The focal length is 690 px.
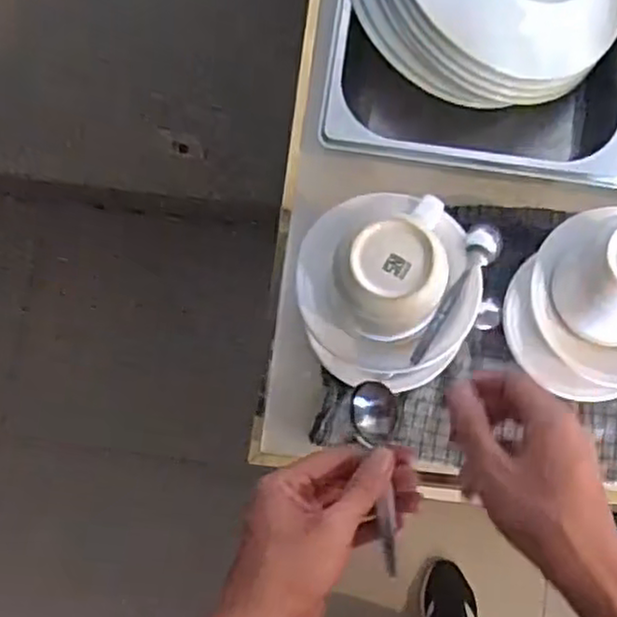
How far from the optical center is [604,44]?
0.635 meters

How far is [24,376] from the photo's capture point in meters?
1.737

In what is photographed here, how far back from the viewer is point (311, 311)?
1.760 feet

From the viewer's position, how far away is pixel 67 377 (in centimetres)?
178.0

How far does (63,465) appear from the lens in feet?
5.788

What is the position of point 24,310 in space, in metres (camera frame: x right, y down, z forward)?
(-0.664, 0.025, 1.729)

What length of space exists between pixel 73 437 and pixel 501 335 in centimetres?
141.9

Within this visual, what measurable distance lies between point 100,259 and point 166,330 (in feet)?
0.711

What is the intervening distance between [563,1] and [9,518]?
1.641m

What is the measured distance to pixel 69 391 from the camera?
1.763m

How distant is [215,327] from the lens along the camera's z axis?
169.8 centimetres

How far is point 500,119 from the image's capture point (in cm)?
68.8

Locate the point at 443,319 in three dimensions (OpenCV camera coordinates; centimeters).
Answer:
(10.3, 1.2, 52.4)

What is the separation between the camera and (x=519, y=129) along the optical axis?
2.271 feet

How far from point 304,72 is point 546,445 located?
464 millimetres

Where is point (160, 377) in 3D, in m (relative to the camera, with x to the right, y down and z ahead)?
(-0.361, 0.187, 1.754)

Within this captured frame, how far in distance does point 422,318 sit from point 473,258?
0.238 ft
